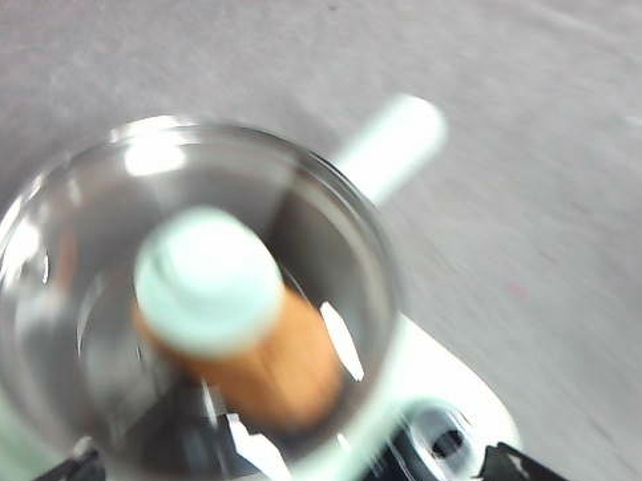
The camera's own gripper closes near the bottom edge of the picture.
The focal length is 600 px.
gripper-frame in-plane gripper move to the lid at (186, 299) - left by 0.036 m, then up by 0.010 m
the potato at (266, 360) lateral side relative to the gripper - left
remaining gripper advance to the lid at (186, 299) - 0.077 m
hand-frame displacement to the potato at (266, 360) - left by 0.012 m, then down by 0.023 m, then forward by 0.103 m
